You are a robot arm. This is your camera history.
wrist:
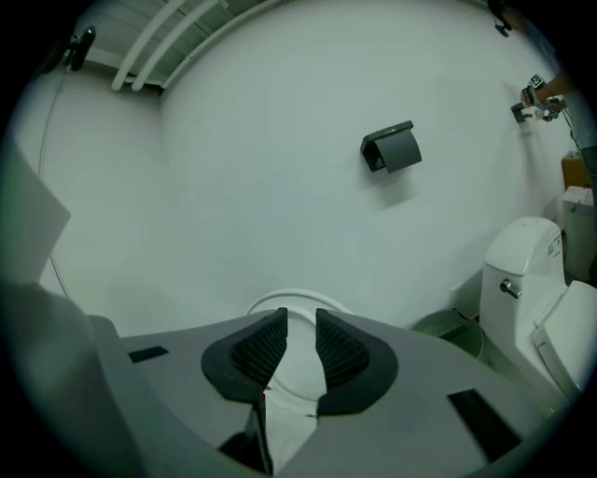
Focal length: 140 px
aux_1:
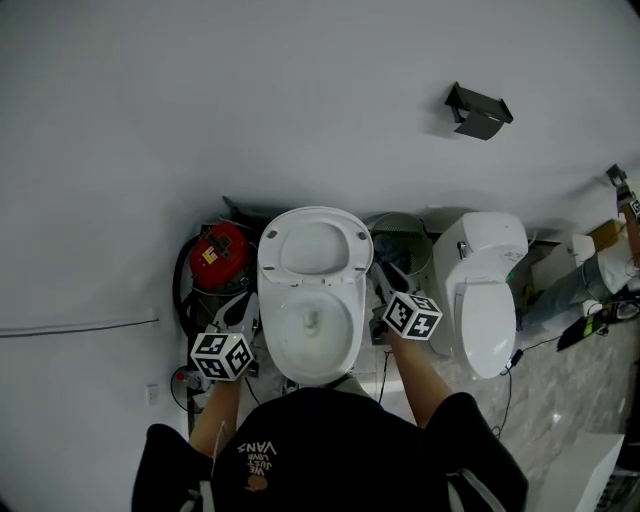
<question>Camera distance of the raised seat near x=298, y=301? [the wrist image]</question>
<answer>28.6 cm.</answer>
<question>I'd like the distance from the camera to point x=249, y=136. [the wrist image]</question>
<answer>54.0 cm.</answer>
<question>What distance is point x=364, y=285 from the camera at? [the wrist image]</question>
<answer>55.8 cm.</answer>
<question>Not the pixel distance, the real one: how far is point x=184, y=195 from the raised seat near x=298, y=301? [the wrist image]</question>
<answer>94.2 cm.</answer>
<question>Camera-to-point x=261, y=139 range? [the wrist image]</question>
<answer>53.0 cm.</answer>
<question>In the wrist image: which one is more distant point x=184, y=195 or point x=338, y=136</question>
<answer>Point x=184, y=195.</answer>
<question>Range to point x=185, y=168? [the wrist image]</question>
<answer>67.7 cm.</answer>
